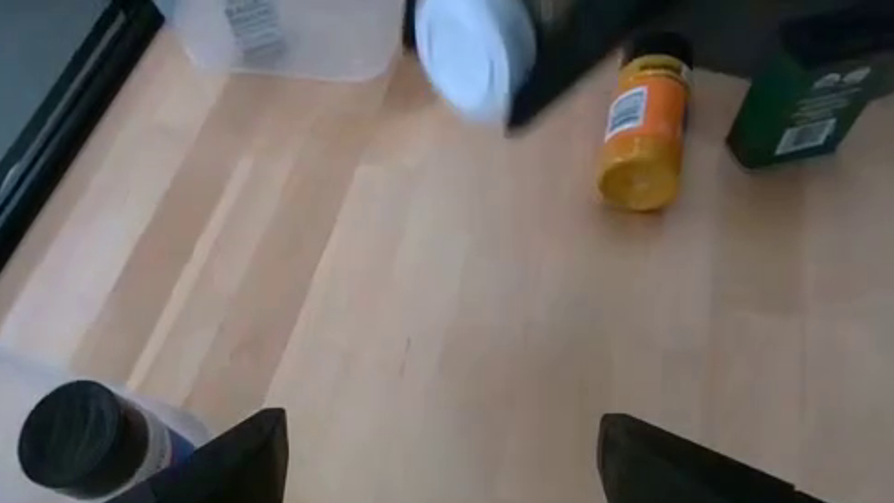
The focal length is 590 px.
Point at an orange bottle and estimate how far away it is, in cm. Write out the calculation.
Location: (648, 110)
Edges: (610, 117), (684, 125)
Size in the image = √((684 - 610)² + (125 - 117)²) = 74 px
Physical size ≈ 4.2 cm
Depth = focal length × physical size / size in the image = 590 × 4.2 / 74 = 33.5 cm
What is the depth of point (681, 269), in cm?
34.9
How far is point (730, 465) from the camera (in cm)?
8.2
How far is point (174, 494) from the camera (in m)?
0.071
